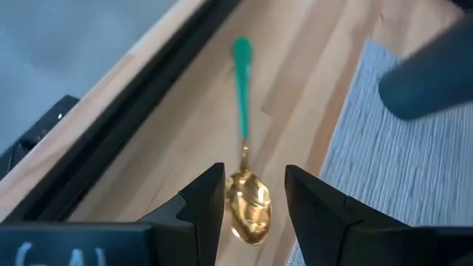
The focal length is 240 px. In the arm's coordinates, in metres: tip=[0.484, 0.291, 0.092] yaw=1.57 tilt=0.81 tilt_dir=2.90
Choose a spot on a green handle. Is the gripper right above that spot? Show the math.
Green handle: at (242, 88)
Spot straight below the gripper: (233, 198)
Gap right in the picture ≈ 0.007 m
Gap up in the picture ≈ 0.089 m
Picture right, in the arm's axes = (cos(yaw), sin(yaw)) = (cos(1.57), sin(1.57)) = (0.001, 1.000)
Picture up, in the arm's axes = (-sin(yaw), cos(yaw)) = (-1.000, 0.001)
Move = gap right * picture right + gap up * picture up = 0.007 * (0.001, 1.000) + 0.089 * (-1.000, 0.001) = (-0.089, 0.007) m
Target = tip + move = (0.484, 0.291) + (-0.089, 0.007) = (0.395, 0.298) m
Length of the move = sqrt((-0.089)^2 + 0.007^2) = 0.089 m
Lined up (within 0.02 m)? 0.089 >= 0.02, so no
